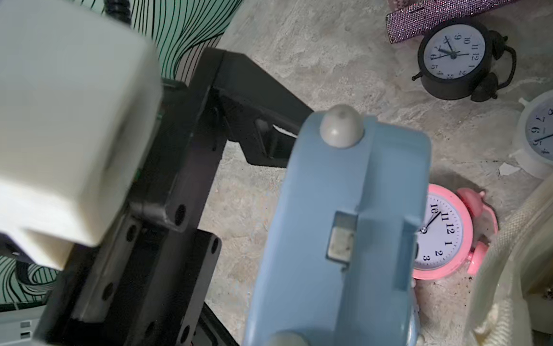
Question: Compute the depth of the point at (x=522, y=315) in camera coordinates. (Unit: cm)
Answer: Depth: 14.3 cm.

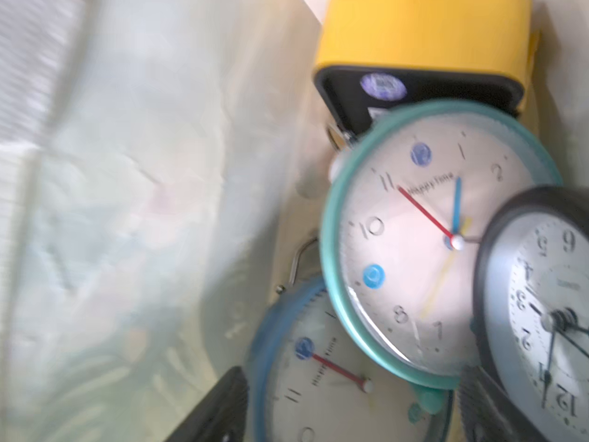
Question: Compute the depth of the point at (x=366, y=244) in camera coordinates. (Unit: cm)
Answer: Depth: 13.1 cm.

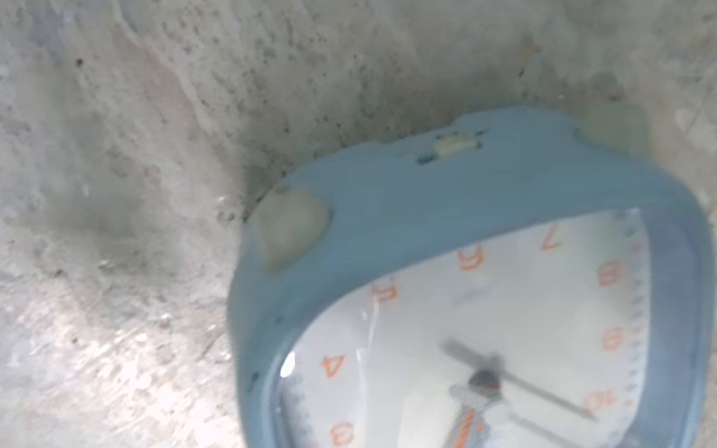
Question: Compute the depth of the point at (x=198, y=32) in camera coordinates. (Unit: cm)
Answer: Depth: 11.7 cm.

